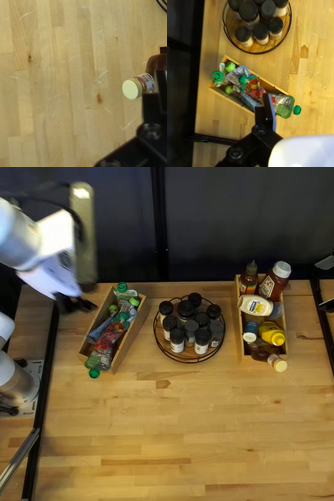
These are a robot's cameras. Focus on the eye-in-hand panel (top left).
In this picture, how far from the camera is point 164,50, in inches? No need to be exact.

22 inches

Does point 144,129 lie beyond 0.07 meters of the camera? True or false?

true

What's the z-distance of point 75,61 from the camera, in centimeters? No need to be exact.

63 centimeters

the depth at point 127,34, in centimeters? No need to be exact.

62 centimeters

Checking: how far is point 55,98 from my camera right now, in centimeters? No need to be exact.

63 centimeters

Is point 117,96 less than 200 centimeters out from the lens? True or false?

true

